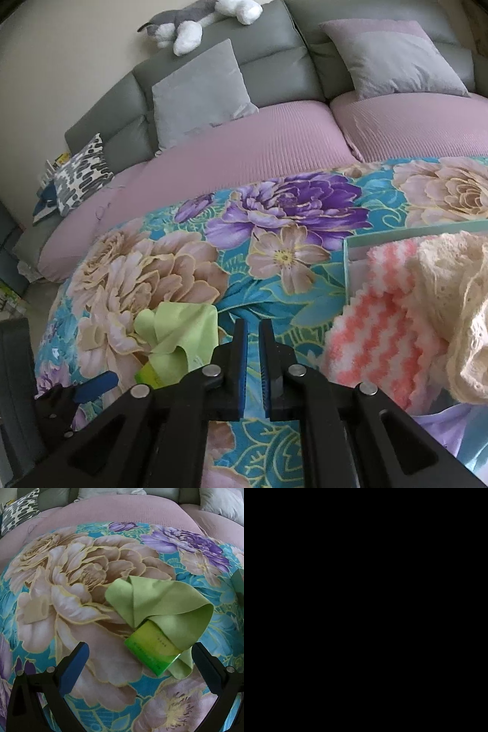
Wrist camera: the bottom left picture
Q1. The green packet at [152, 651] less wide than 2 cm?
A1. no

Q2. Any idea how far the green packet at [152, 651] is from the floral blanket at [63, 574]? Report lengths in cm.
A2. 17.1 cm

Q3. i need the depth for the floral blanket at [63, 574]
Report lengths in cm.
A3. 16.4 cm

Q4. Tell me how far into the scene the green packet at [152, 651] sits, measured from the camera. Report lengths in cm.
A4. 10.5 cm

